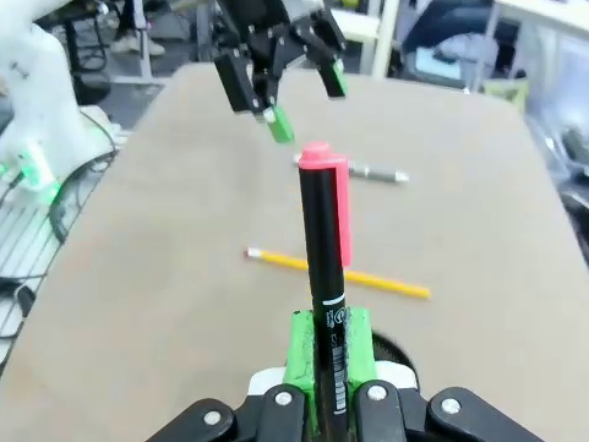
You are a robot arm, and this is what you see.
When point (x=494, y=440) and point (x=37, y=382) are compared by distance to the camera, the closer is point (x=494, y=440).
